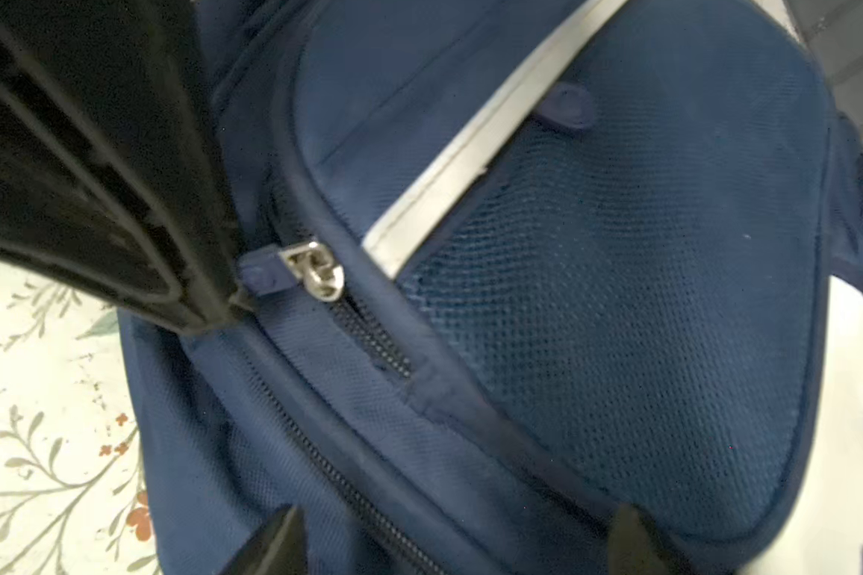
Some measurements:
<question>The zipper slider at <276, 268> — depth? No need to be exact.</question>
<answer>4 inches</answer>
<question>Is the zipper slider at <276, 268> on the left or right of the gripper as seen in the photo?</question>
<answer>left</answer>
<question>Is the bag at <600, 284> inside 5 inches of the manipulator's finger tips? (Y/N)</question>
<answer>Y</answer>
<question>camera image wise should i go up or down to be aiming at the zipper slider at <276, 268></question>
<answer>up</answer>
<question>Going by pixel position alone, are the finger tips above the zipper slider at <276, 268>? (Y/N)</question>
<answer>N</answer>
